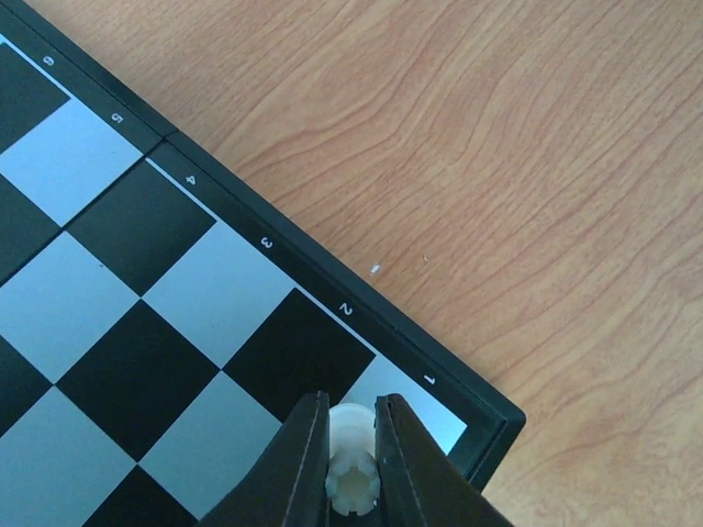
Straight-line distance, pixel <171, 88> to the white rook @ <353, 483> (inches)? Answer: Looks like 5.9 inches.
Is the white rook @ <353, 483> or pixel <544, 250> the nearer one? Answer: That would be the white rook @ <353, 483>.
How far off is pixel <126, 216> from whoever took this picture (inches)? Answer: I'd estimate 5.1 inches.
Could you figure out which of pixel <120, 156> and pixel <696, 305> is farther away? Answer: Pixel <696, 305> is further away.
5 inches: is pixel <171, 88> farther than that from the camera? Answer yes or no. Answer: yes
distance from camera to pixel <52, 407> (inches)? Answer: 4.5 inches.
For the log: distance between pixel <52, 407> and pixel <120, 156> (inches)? Answer: Just about 3.0 inches.
